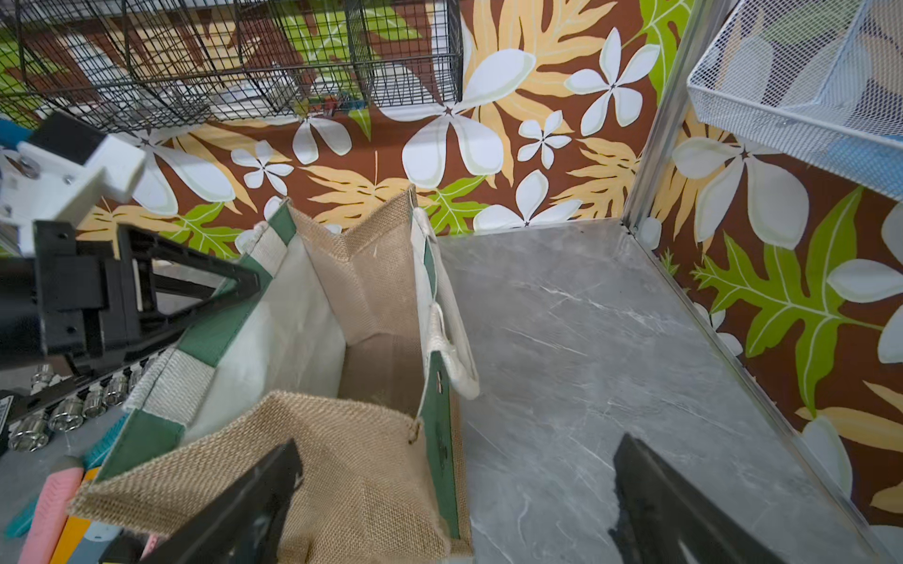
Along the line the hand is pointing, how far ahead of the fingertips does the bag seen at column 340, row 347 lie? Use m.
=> 0.286 m.
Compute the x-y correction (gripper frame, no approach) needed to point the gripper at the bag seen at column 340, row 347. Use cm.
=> 15.2 cm left / 18.1 cm down.
